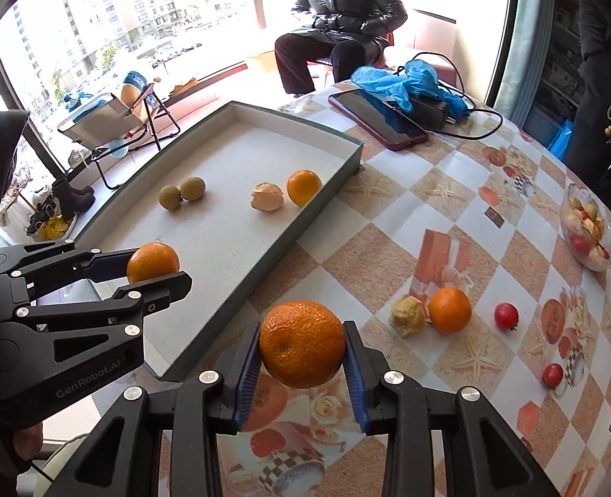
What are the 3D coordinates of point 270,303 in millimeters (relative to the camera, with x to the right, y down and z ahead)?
(-29, 45, 208)

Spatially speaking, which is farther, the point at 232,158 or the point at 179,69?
the point at 179,69

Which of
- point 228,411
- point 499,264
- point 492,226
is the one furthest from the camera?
point 492,226

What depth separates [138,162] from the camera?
4.274ft

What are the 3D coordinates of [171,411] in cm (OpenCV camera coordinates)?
(-4.0, 4.9, 5.9)

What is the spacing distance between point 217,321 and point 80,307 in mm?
107

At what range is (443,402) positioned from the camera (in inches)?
2.50

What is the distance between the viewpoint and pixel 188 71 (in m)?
1.485

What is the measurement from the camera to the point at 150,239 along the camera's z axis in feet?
0.799

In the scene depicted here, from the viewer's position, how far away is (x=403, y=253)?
0.732 feet

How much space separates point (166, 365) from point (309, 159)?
0.260 metres

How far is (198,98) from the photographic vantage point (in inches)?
59.57

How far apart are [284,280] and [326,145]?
0.560ft

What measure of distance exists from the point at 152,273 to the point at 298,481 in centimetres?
17.7

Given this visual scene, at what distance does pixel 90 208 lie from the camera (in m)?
1.164

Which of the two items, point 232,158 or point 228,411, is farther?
point 232,158

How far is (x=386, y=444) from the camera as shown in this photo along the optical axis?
0.141 meters

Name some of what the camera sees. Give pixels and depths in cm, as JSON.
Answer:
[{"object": "patterned tablecloth", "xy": [383, 243], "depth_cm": 23.1}]
